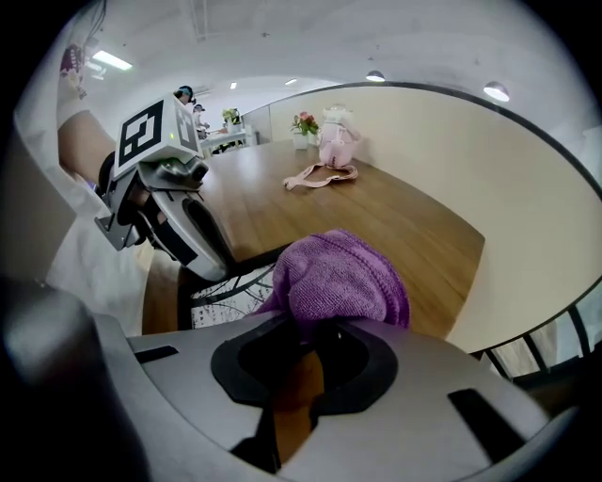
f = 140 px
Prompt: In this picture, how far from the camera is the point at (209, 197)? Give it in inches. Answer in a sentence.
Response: Looking through the camera, the point at (209, 197) is about 12in away.

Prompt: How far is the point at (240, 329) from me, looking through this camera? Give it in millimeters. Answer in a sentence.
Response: The camera sees the point at (240, 329) at a depth of 66mm.

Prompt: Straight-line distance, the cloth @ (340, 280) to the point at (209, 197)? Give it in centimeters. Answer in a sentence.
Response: The Euclidean distance from the cloth @ (340, 280) to the point at (209, 197) measures 36cm.

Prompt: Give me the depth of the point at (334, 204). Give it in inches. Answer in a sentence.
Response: From the lens, the point at (334, 204) is about 10in away.

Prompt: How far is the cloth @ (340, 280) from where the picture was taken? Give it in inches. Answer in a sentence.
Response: The cloth @ (340, 280) lies at roughly 4in from the camera.

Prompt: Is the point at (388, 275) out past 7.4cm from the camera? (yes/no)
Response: yes

